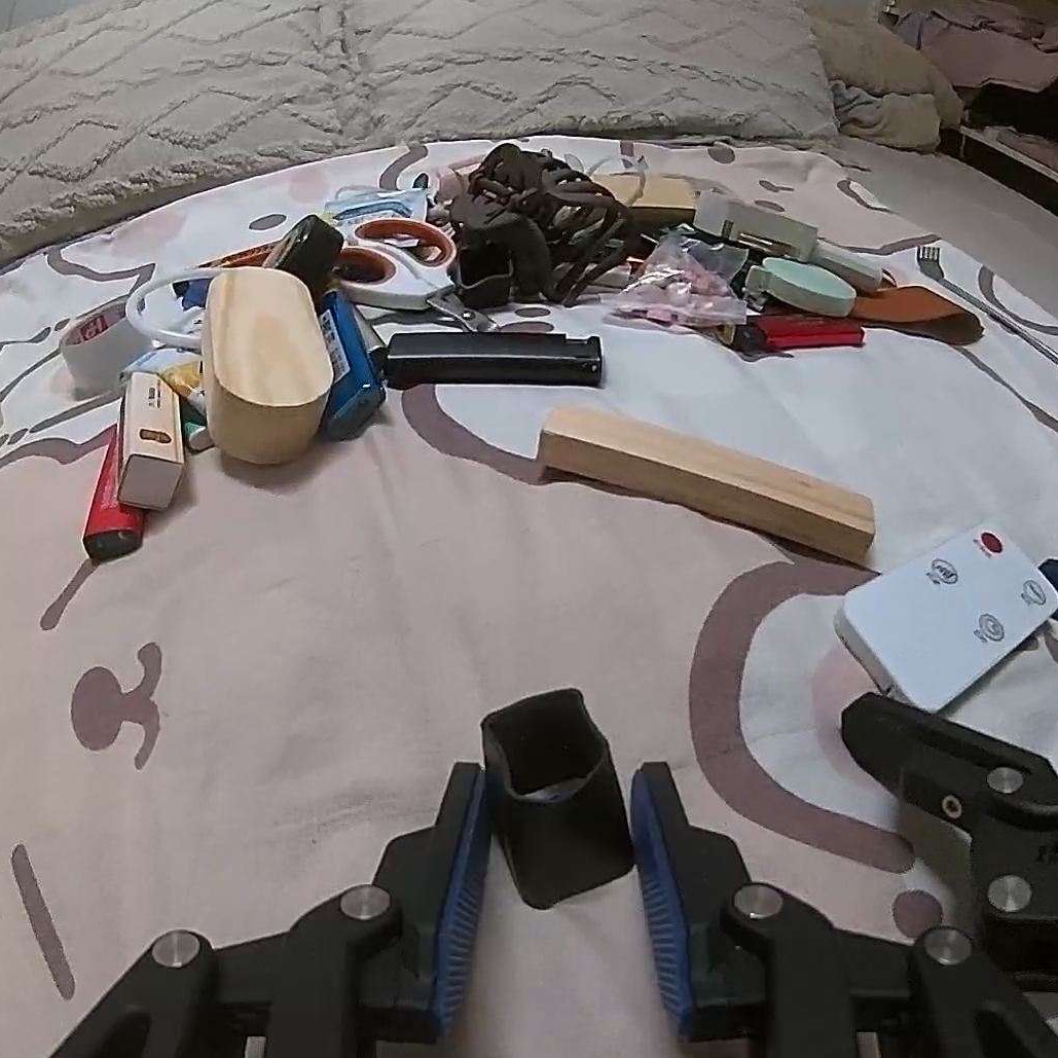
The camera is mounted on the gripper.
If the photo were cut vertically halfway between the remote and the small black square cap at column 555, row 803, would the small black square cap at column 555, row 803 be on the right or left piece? left
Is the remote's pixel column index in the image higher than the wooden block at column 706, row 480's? yes
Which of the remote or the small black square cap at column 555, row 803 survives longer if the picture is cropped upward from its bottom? the remote
